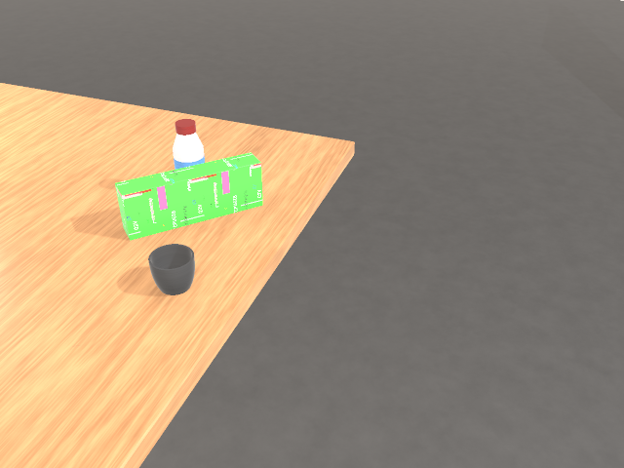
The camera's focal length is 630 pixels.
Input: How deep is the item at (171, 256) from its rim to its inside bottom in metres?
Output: about 0.040 m
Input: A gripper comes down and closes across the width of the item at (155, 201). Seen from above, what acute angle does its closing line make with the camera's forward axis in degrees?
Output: about 28°
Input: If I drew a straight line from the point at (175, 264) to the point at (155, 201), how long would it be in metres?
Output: about 0.114 m
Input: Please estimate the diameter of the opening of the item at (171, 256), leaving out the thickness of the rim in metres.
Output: about 0.052 m
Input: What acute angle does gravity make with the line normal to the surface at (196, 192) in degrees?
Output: about 90°
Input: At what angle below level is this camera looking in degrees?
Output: about 34°
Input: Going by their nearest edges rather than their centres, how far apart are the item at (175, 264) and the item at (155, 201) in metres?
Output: about 0.100 m
